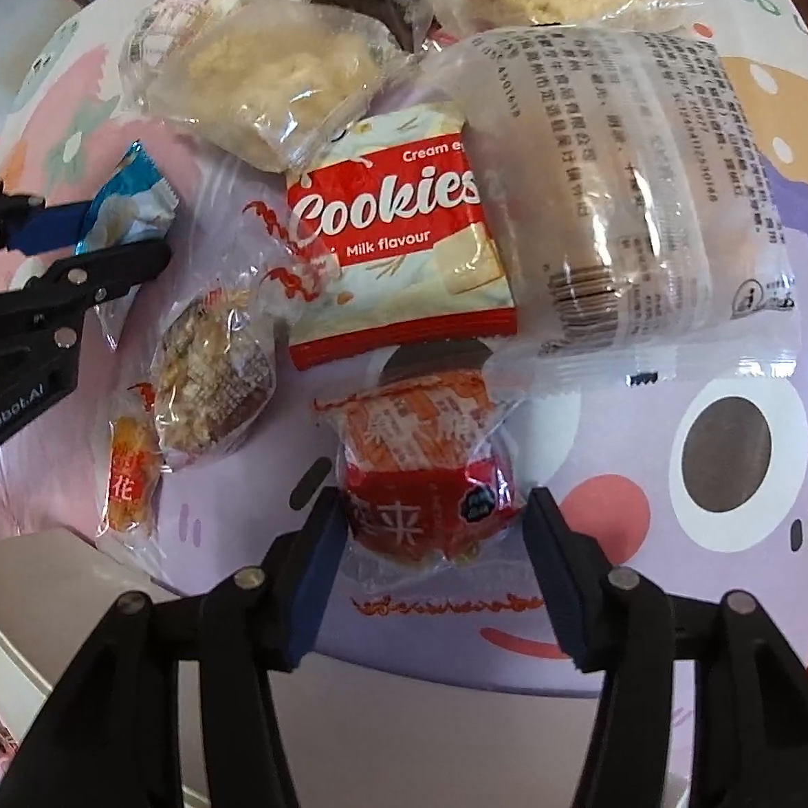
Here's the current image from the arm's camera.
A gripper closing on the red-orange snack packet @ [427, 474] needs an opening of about 43 millimetres.
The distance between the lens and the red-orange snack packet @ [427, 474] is 100 millimetres.
